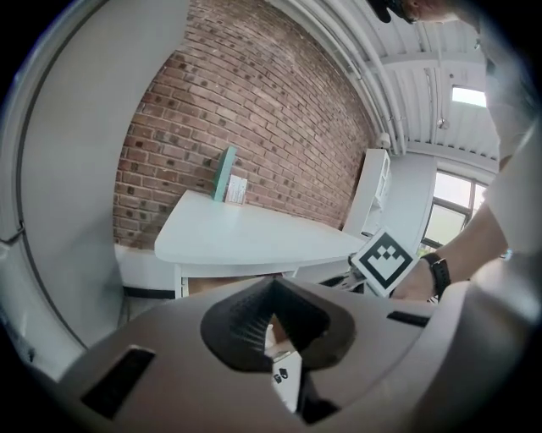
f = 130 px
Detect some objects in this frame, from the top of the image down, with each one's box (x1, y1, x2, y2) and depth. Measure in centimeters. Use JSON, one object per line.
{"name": "teal box", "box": [211, 146, 236, 201], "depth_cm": 51.9}
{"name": "white cabinet", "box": [343, 149, 391, 239], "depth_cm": 129.2}

